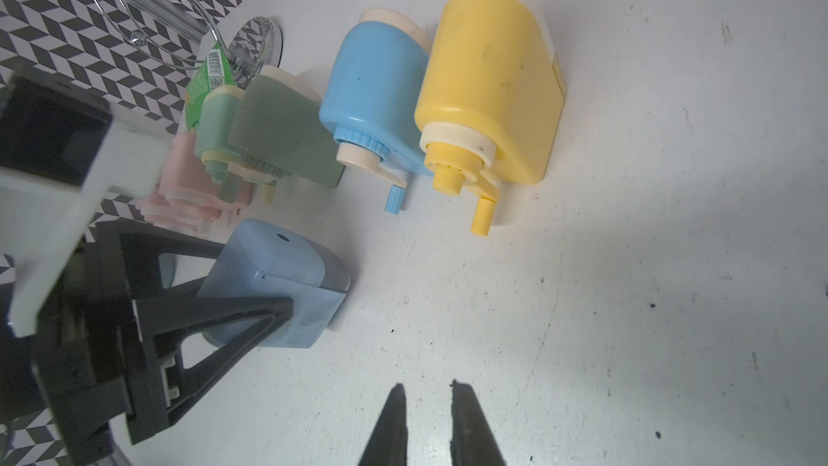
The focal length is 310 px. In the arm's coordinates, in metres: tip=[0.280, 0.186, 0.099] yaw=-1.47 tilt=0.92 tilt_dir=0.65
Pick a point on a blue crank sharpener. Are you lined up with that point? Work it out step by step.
Blue crank sharpener: at (373, 83)
Spot straight below the gripper: (508, 359)
Error right in the picture ≈ -0.037 m
Error up in the picture ≈ 0.132 m
Picture right, in the arm's axes = (cos(yaw), sin(yaw)) = (cos(-1.47), sin(-1.47)) = (0.101, -0.995)
Picture up, in the arm's axes = (-sin(yaw), cos(yaw)) = (0.995, 0.101)
Move = error right × picture right + error up × picture up = -0.037 × (0.101, -0.995) + 0.132 × (0.995, 0.101) = (0.128, 0.050) m
Target = tip + move = (0.280, 0.186) + (0.128, 0.050) = (0.408, 0.236) m
Distance to move = √(0.128² + 0.050²) = 0.137 m
Lined up (within 0.02 m)? 0.137 ≥ 0.02, so no
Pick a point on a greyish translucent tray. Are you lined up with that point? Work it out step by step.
Greyish translucent tray: at (334, 280)
Spot straight below the gripper: (508, 359)
Error right in the picture ≈ -0.115 m
Error up in the picture ≈ 0.043 m
Picture right, in the arm's axes = (cos(yaw), sin(yaw)) = (cos(-1.47), sin(-1.47)) = (0.101, -0.995)
Picture up, in the arm's axes = (-sin(yaw), cos(yaw)) = (0.995, 0.101)
Move = error right × picture right + error up × picture up = -0.115 × (0.101, -0.995) + 0.043 × (0.995, 0.101) = (0.031, 0.119) m
Target = tip + move = (0.280, 0.186) + (0.031, 0.119) = (0.311, 0.305) m
Distance to move = √(0.031² + 0.119²) = 0.123 m
Lined up (within 0.02 m)? 0.123 ≥ 0.02, so no
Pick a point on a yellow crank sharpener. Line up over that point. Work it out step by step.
Yellow crank sharpener: at (487, 79)
Spot straight below the gripper: (508, 359)
Error right in the picture ≈ 0.023 m (as if seen from straight overhead; perspective puts the point's pixel left of the landing spot)
Error up in the picture ≈ 0.109 m
Picture right, in the arm's axes = (cos(yaw), sin(yaw)) = (cos(-1.47), sin(-1.47)) = (0.101, -0.995)
Picture up, in the arm's axes = (-sin(yaw), cos(yaw)) = (0.995, 0.101)
Move = error right × picture right + error up × picture up = 0.023 × (0.101, -0.995) + 0.109 × (0.995, 0.101) = (0.111, -0.012) m
Target = tip + move = (0.280, 0.186) + (0.111, -0.012) = (0.391, 0.174) m
Distance to move = √(0.111² + (-0.012)²) = 0.112 m
Lined up before moving (within 0.02 m)? 0.112 ≥ 0.02, so no
